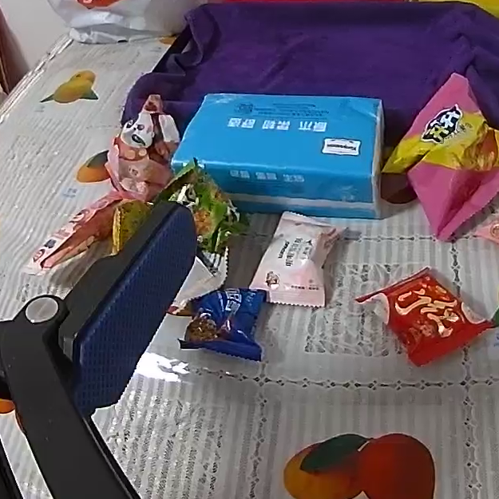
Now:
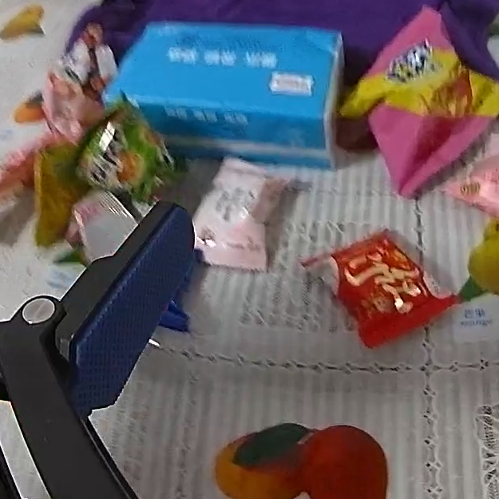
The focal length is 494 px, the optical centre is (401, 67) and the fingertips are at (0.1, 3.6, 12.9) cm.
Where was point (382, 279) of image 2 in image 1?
[426, 309]
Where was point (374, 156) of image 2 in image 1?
[414, 207]
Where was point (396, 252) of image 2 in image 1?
[437, 286]
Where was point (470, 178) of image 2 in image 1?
[498, 222]
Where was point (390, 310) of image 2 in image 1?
[433, 334]
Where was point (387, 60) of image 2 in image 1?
[423, 123]
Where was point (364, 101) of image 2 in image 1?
[404, 160]
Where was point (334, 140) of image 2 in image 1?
[380, 194]
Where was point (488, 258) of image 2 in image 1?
out of view
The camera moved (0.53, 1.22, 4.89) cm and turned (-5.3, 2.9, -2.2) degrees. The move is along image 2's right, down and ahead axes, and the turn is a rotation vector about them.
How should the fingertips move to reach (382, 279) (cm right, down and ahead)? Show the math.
Match in image 1: (426, 309)
Lens distortion: too large to triangulate
Estimated depth ~ 23.5 cm
Right of the camera ~ -1.0 cm
Down from the camera ~ 10.8 cm
Offset = (right, down, depth) - fingertips = (-1.0, 10.8, 23.5) - (0.1, 3.6, 12.9) = (-1.1, 7.2, 10.6) cm
Between the fingers? no
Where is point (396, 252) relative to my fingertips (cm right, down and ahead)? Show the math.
Match in image 1: (437, 286)
Lens distortion: too large to triangulate
Estimated depth ~ 25.2 cm
Right of the camera ~ -0.3 cm
Down from the camera ~ 9.9 cm
Offset = (right, down, depth) - fingertips = (-0.3, 9.9, 25.2) - (0.1, 3.6, 12.9) = (-0.4, 6.3, 12.3) cm
Between the fingers? no
